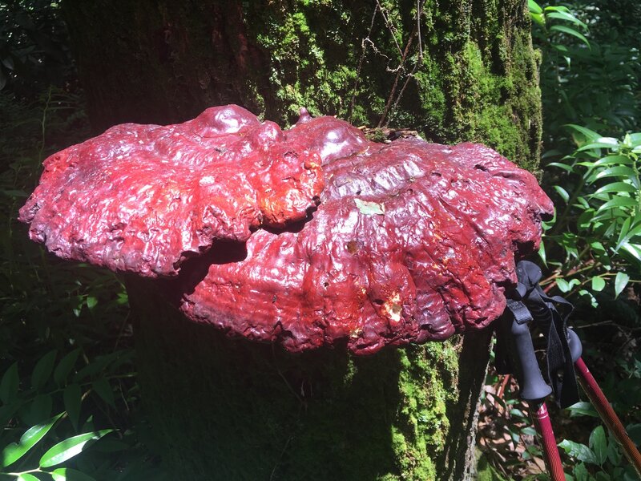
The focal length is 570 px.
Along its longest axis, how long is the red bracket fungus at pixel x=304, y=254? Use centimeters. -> The real-world length of the red bracket fungus at pixel x=304, y=254 comes to approximately 45.3 centimetres.
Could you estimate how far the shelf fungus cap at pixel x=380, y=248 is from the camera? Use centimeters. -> The camera is separated from the shelf fungus cap at pixel x=380, y=248 by 50.7 centimetres.
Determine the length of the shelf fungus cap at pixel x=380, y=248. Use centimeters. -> Based on the photo, the length of the shelf fungus cap at pixel x=380, y=248 is estimated at 33.8 centimetres.
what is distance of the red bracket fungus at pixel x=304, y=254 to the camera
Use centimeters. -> Along the camera's viewing axis, the red bracket fungus at pixel x=304, y=254 is 50.7 centimetres out.
